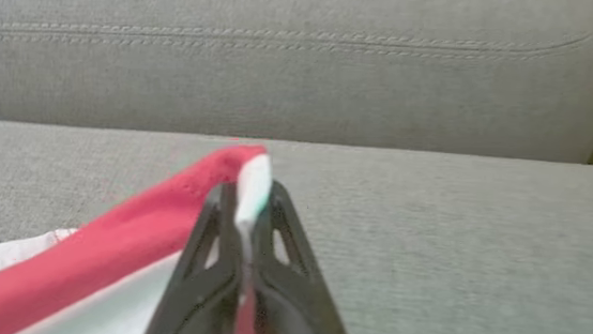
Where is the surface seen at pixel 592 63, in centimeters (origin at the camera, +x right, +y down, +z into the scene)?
(18.6, -6.6, 35.3)

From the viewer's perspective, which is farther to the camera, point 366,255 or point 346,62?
point 346,62

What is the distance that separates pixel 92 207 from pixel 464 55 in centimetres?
24.1

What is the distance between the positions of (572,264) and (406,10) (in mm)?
184

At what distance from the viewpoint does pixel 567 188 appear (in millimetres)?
238

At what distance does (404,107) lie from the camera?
1.111 ft

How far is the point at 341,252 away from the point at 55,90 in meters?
0.224

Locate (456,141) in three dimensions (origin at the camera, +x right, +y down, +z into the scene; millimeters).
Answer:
(100, -16, 349)

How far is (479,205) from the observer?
229 mm

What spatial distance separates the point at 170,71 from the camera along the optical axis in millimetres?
323

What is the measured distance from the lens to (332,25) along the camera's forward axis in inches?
12.93

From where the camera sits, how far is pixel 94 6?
32.2 centimetres

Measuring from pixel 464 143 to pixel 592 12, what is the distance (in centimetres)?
11.7

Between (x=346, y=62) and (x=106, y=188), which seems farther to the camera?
(x=346, y=62)

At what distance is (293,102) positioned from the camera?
33.2cm

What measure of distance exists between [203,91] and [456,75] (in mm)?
157

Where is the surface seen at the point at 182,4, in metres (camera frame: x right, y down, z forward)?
(-0.072, -0.101, 0.324)

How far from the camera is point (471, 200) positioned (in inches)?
9.05

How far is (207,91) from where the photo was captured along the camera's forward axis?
0.328 m

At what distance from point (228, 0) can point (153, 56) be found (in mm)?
58
